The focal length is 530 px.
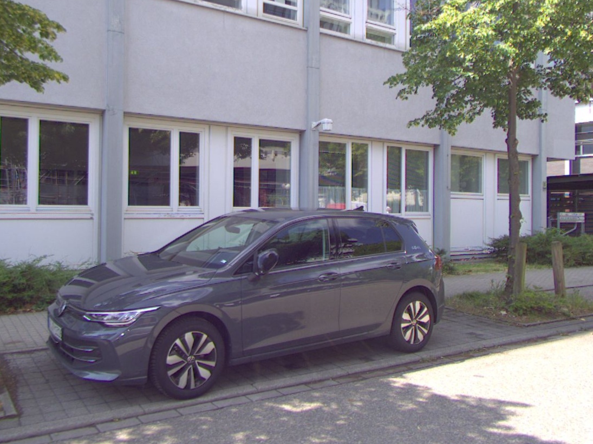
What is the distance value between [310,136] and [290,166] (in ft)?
2.68

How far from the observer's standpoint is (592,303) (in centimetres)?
848

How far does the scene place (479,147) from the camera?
53.9 feet

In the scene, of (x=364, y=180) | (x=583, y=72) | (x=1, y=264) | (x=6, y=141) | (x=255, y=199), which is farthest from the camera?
(x=6, y=141)

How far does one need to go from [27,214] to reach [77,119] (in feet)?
6.08

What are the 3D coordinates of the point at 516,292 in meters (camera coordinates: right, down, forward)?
(3.05, 0.93, 7.87)

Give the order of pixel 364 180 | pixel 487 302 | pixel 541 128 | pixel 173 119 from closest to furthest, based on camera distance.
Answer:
pixel 487 302, pixel 173 119, pixel 364 180, pixel 541 128

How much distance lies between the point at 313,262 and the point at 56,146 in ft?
43.2

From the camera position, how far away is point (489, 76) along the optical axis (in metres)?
8.74

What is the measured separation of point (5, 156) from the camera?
14731mm

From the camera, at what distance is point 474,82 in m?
7.90

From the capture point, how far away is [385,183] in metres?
14.3

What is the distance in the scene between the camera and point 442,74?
7827 mm

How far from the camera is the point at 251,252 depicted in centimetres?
468

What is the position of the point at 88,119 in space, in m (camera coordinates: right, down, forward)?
(-3.84, -1.82, 9.42)

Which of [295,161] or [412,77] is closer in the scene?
[412,77]

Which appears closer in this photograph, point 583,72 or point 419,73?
point 419,73

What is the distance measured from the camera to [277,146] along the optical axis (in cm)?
1287

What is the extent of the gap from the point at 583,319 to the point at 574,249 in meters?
7.45

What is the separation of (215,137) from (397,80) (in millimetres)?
4222

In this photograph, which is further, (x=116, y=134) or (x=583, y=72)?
(x=116, y=134)

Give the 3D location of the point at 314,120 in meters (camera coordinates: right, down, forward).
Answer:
(0.38, -2.21, 12.05)

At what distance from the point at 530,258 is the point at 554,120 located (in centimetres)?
631
